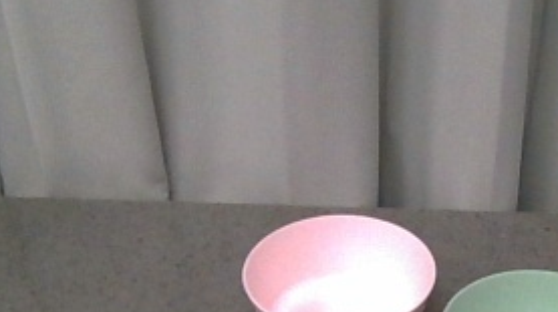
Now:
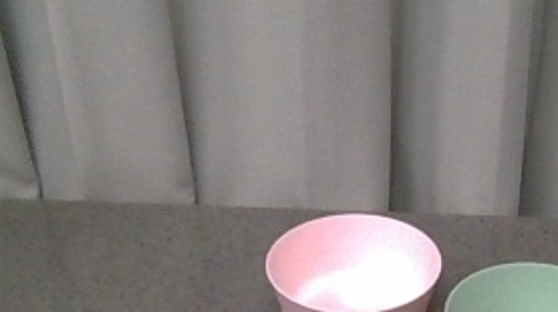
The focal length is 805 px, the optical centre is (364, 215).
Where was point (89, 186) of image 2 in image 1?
[54, 182]
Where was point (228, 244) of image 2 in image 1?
[204, 246]
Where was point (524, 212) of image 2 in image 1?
[524, 205]
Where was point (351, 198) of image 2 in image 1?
[337, 193]
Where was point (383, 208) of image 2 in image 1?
[372, 203]
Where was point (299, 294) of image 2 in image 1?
[278, 308]
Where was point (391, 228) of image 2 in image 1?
[380, 231]
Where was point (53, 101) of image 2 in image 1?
[11, 91]
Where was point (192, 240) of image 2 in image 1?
[165, 242]
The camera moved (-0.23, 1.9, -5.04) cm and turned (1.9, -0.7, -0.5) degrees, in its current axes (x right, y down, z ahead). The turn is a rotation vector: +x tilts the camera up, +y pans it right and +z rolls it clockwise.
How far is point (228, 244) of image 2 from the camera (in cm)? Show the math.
Match in image 1: (204, 246)
Lens distortion: small
Corrected for the turn = (204, 246) rotated by (-1.9, 0.7, 0.5) degrees = (214, 271)
Disparity in y = 271 - 244 = 27 px
Pixels from centre = 271 - 215 = 56 px
Depth = (focal length · move down - pixels from centre · move ahead) / disparity = (805 · 1.9 - 56 · (-5.04)) / 27 = (1529.5 - (-282.24)) / 27 = 1811.74 / 27 = 67.1 cm
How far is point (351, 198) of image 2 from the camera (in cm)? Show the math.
Match in image 1: (337, 193)
Lens distortion: small
Corrected for the turn = (337, 193) rotated by (-1.9, 0.7, 0.5) degrees = (347, 220)
Disparity in y = 220 - 198 = 22 px
Pixels from centre = 220 - 215 = 5 px
Depth = (focal length · move down - pixels from centre · move ahead) / disparity = (805 · 1.9 - 5 · (-5.04)) / 22 = (1529.5 - (-25.2)) / 22 = 1554.7 / 22 = 70.7 cm
